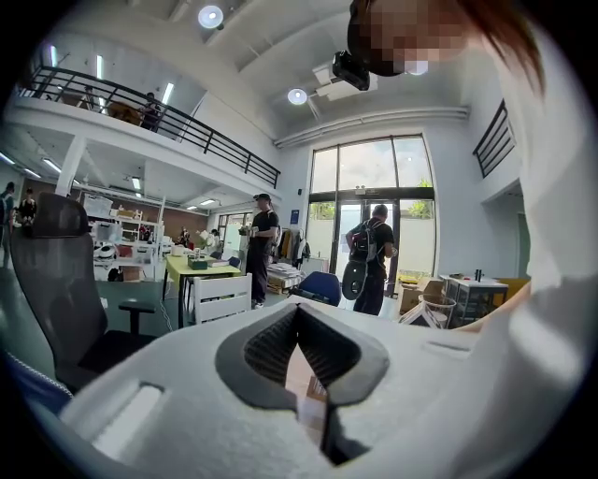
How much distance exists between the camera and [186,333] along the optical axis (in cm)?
35.8

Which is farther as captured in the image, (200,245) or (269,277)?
(269,277)

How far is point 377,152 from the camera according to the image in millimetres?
3465

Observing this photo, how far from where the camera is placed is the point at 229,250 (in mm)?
5933

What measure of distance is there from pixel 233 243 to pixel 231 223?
1.046 metres

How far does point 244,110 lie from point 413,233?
5934mm

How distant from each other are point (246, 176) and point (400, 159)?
4.249m

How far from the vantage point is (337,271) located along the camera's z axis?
3.843 meters

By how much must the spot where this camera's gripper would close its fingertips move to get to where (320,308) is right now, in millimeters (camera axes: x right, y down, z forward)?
(110, 349, 611)

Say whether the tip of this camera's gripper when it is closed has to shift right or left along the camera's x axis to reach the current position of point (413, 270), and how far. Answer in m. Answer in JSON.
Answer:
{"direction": "right", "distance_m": 2.740}

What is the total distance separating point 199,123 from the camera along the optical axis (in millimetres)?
2376

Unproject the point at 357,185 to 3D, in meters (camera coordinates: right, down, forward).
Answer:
(1.679, -1.419, 3.740)

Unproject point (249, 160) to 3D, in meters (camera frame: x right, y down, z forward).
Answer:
(-1.460, -2.250, 3.827)

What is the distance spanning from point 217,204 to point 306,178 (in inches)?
142.20

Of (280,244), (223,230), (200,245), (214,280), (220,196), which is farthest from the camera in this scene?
(223,230)

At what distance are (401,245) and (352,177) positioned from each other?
2323 mm

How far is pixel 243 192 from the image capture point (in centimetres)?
362.2

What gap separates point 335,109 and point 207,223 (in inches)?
307.20

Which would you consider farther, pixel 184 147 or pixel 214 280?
pixel 184 147

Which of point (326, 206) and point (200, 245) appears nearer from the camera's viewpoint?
point (200, 245)

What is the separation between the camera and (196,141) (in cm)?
253.3

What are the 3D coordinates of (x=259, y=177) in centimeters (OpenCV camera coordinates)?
(-126.5, -187.1, 427.1)

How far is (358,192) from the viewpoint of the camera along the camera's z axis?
364.9cm

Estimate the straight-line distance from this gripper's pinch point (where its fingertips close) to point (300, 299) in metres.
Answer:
0.804

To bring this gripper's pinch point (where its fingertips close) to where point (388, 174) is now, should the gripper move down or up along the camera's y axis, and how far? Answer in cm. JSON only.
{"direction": "up", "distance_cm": 170.2}

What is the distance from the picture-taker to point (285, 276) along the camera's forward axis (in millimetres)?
3042

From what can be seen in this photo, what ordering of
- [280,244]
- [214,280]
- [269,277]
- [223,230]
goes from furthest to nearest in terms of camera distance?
[223,230], [280,244], [269,277], [214,280]
